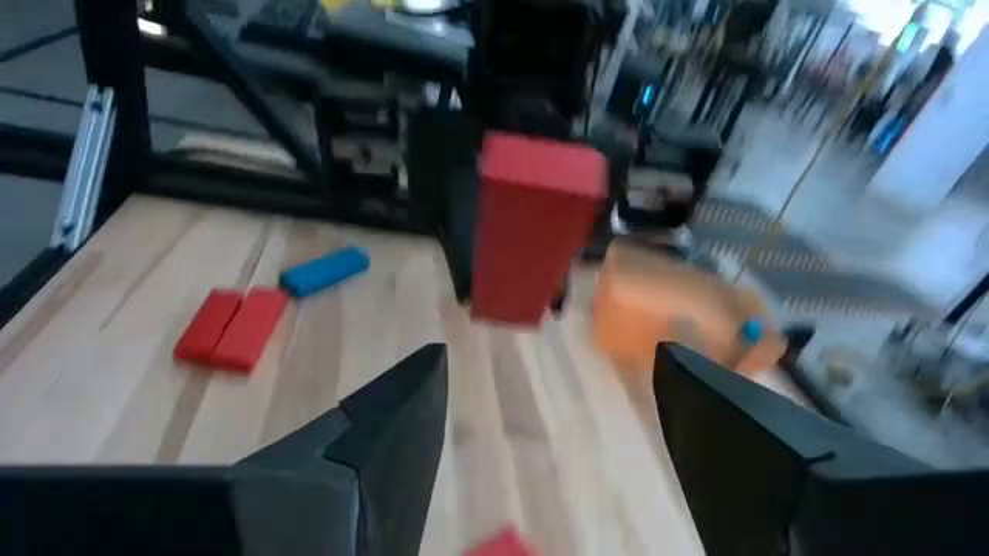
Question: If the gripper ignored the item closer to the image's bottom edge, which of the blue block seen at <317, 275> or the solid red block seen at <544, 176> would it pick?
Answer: the solid red block

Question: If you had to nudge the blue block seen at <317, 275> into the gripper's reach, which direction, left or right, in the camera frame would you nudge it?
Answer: right

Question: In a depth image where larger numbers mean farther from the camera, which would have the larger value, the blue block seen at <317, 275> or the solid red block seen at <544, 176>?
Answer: the blue block

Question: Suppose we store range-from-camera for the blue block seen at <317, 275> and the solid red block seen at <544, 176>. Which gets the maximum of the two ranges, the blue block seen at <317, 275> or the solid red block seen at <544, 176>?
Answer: the blue block

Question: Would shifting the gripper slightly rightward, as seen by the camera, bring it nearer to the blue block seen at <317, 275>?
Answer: no

